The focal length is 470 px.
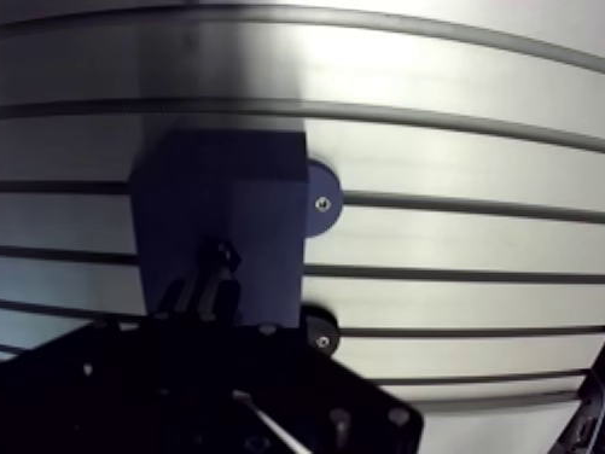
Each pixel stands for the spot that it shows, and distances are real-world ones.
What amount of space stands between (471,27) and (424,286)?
16.3 cm

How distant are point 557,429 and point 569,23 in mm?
352

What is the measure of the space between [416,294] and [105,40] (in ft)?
0.793

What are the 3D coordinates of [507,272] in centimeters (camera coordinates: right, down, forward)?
(13.8, 3.0, 28.8)

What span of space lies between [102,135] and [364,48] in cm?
15.0

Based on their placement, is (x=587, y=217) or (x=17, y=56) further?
(x=587, y=217)

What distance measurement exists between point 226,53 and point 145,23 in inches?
1.82

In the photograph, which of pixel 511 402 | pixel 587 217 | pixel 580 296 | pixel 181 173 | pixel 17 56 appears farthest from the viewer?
pixel 511 402

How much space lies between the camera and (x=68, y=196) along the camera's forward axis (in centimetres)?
25.8

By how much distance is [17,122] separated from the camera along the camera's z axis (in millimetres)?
234

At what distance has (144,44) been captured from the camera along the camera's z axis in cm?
21.7

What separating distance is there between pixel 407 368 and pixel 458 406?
0.223 feet

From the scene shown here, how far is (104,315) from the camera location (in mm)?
307

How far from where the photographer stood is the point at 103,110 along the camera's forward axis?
23.8 centimetres

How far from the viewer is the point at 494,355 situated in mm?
325

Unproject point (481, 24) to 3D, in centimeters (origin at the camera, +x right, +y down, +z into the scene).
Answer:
(9.4, -10.6, 21.3)

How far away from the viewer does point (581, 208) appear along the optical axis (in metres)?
0.264

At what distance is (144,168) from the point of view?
0.618 ft

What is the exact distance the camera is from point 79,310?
1.005 ft

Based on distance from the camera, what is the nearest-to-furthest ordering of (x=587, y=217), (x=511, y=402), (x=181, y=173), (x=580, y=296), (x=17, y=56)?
1. (x=181, y=173)
2. (x=17, y=56)
3. (x=587, y=217)
4. (x=580, y=296)
5. (x=511, y=402)

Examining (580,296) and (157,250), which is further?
(580,296)

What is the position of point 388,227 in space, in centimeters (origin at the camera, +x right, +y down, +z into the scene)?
(5.1, 0.0, 27.1)

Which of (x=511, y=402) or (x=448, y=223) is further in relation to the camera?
(x=511, y=402)
